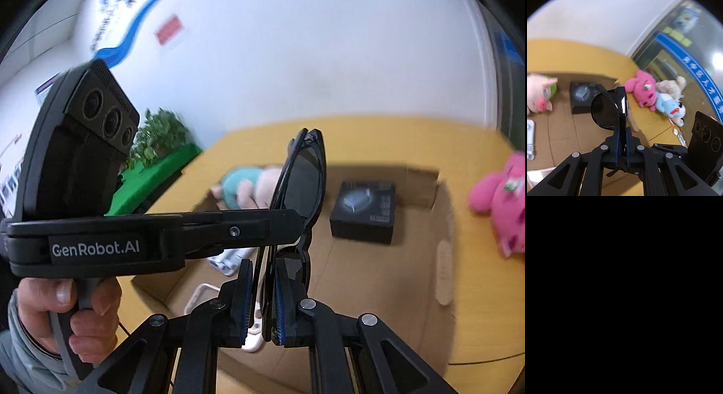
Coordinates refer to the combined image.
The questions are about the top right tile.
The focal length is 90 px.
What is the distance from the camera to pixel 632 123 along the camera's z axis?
268mm

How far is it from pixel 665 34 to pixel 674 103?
0.659 metres

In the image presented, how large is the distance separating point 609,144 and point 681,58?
777mm

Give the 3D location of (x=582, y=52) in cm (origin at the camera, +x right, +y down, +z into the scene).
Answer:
(-26.1, -29.3, 48.9)

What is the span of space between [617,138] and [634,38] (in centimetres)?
87.0

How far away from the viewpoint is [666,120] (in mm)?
549

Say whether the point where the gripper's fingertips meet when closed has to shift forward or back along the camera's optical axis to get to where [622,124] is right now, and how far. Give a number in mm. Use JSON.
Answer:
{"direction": "back", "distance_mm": 27}

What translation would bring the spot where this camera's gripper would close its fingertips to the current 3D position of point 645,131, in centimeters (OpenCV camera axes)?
(9.8, 10.5, 26.0)

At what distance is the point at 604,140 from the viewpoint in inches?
9.91

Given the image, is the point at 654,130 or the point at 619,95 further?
the point at 654,130

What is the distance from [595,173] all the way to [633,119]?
247 millimetres

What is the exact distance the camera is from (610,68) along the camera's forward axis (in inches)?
21.21

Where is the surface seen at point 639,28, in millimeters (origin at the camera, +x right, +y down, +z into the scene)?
(129, -615, 644)

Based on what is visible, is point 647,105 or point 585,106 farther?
point 647,105

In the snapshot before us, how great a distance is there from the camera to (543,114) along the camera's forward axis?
0.587ft

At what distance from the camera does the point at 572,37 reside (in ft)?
1.606

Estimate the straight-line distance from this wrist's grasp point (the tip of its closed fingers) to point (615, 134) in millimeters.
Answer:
37

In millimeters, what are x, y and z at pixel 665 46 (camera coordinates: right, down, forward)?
(359, -462, 679)

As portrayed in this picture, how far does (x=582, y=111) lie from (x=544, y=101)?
0.119 m

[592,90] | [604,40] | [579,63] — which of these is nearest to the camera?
[592,90]

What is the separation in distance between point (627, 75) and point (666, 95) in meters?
0.282

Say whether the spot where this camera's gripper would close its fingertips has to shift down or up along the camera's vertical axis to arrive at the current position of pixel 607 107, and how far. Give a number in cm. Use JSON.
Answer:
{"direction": "up", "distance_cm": 3.0}

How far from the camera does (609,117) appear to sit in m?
0.123

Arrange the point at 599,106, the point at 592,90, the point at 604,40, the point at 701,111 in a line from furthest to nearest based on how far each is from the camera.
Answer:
1. the point at 604,40
2. the point at 701,111
3. the point at 592,90
4. the point at 599,106

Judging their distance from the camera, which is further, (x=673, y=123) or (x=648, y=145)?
(x=673, y=123)

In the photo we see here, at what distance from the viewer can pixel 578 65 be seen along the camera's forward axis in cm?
39.5

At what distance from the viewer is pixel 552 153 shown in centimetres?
14.1
